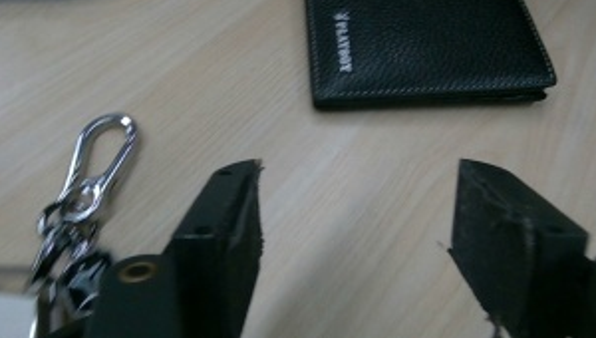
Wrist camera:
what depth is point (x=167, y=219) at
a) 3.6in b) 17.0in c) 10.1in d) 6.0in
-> d
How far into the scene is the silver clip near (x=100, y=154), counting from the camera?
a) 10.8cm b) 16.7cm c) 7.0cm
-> b
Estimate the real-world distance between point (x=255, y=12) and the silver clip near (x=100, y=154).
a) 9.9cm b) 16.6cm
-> a
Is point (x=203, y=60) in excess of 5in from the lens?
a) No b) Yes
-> b
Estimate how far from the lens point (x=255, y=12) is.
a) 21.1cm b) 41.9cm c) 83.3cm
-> a
